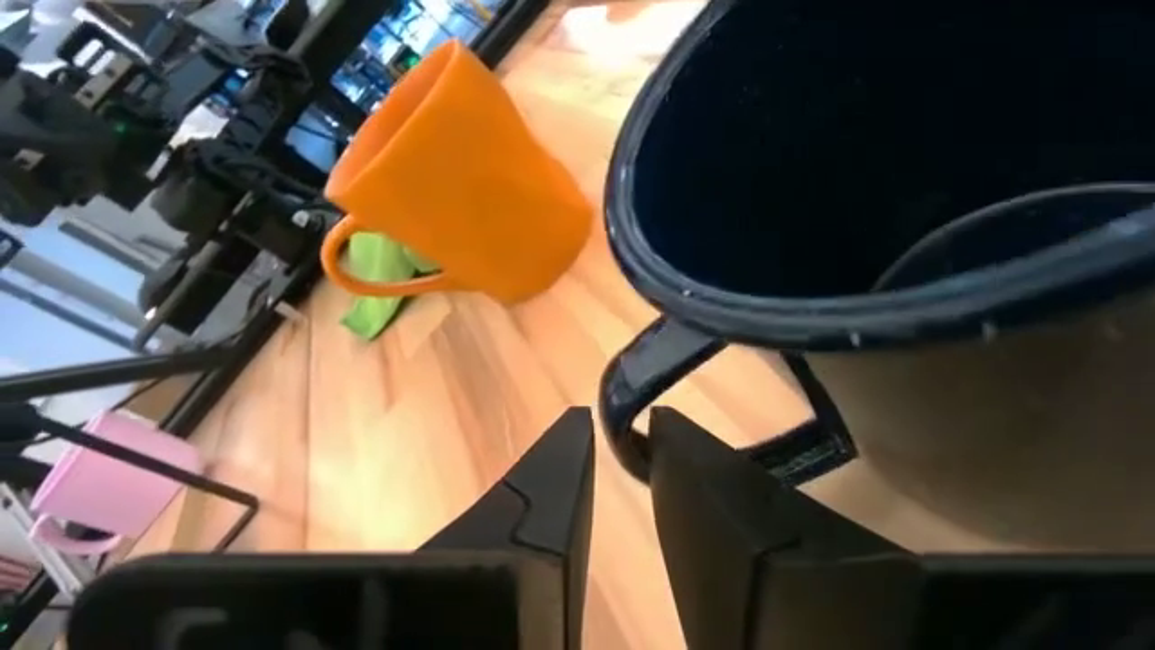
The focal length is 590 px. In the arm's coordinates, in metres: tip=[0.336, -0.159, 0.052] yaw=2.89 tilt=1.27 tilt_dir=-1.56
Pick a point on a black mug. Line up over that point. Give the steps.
Black mug: pixel (939, 199)
Going straight down, the gripper lands at: (630, 428)
Gap right in the image ~ 0.069 m
Gap up in the image ~ 0.060 m
Image right, in the arm's axes = (cos(yaw), sin(yaw)) = (cos(2.89), sin(2.89)) = (-0.969, 0.249)
Image up, in the arm's axes = (-sin(yaw), cos(yaw)) = (-0.249, -0.969)
Move = gap right * image right + gap up * image up = 0.069 * (-0.969, 0.249) + 0.060 * (-0.249, -0.969) = (-0.082, -0.041) m
Goal = tip + move = (0.336, -0.159) + (-0.082, -0.041) = (0.254, -0.200) m
Distance to move = sqrt((-0.082)**2 + (-0.041)**2) = 0.092 m
Lined up before moving (within 0.02 m)? 0.092 >= 0.02, so no
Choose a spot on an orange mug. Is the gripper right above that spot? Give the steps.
Orange mug: pixel (459, 172)
Going straight down, the gripper lands at: (630, 428)
Gap right in the image ~ -0.061 m
Gap up in the image ~ 0.148 m
Image right, in the arm's axes = (cos(yaw), sin(yaw)) = (cos(2.89), sin(2.89)) = (-0.969, 0.249)
Image up, in the arm's axes = (-sin(yaw), cos(yaw)) = (-0.249, -0.969)
Move = gap right * image right + gap up * image up = -0.061 * (-0.969, 0.249) + 0.148 * (-0.249, -0.969) = (0.022, -0.159) m
Goal = tip + move = (0.336, -0.159) + (0.022, -0.159) = (0.358, -0.318) m
Distance to move = sqrt(0.022**2 + (-0.159)**2) = 0.161 m
Lined up (within 0.02 m)? 0.161 >= 0.02, so no
